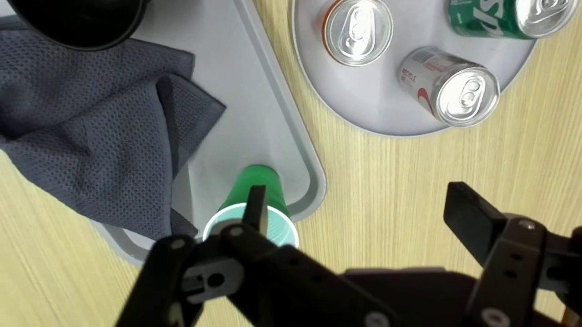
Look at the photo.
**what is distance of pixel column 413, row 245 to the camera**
Close to 483 mm.

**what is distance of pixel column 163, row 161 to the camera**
Close to 389 mm.

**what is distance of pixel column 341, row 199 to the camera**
Close to 448 mm.

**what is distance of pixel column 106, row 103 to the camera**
Close to 362 mm.

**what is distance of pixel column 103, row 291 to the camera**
Close to 502 mm.

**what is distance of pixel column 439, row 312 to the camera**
Close to 78 mm.

